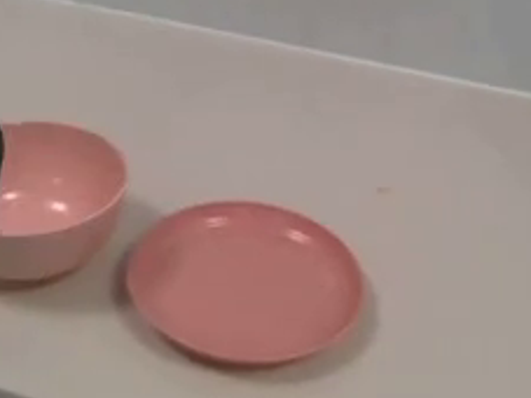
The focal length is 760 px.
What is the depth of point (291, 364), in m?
0.464
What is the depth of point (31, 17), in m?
0.860
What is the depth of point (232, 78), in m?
0.769
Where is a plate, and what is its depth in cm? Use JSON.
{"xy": [242, 277], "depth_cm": 53.3}
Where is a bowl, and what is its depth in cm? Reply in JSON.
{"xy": [61, 183], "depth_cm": 58.0}
